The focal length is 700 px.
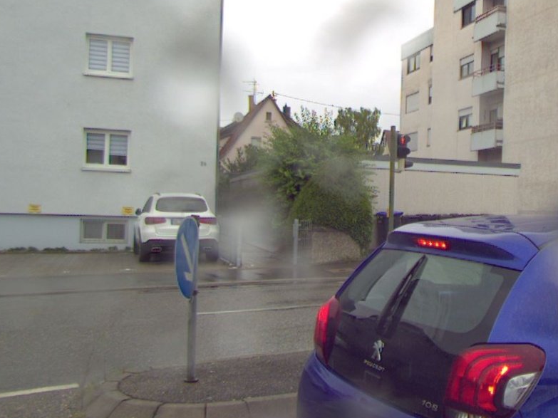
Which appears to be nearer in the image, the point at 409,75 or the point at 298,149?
the point at 298,149

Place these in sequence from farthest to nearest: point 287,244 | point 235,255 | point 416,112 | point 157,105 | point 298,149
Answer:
point 416,112
point 157,105
point 298,149
point 287,244
point 235,255

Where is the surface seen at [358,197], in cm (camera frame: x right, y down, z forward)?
(200, -27, 1719)

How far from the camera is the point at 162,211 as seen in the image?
16.8 m

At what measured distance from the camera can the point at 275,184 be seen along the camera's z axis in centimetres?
1873

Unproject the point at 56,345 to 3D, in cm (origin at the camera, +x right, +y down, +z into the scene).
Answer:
(-624, 374, 2104)

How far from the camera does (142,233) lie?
16.8m

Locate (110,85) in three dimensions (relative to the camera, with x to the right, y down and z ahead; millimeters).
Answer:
(-4800, -3440, 21150)

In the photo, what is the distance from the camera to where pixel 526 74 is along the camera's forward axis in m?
31.2

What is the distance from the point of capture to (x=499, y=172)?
20753 millimetres

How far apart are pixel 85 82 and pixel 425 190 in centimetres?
1025

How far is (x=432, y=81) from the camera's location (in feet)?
136

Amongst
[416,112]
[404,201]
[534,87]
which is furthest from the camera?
[416,112]

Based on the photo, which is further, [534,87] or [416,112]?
[416,112]

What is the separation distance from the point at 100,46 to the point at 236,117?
167 feet

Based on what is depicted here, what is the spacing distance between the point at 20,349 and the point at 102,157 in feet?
18.5

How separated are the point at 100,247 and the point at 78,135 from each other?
3.14 metres

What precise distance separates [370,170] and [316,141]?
2.00 meters

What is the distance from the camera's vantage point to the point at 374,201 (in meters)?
19.9

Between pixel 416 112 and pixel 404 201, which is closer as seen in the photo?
pixel 404 201

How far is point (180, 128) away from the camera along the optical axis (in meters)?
21.6

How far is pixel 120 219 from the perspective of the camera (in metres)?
21.4

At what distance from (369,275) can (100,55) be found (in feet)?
63.6
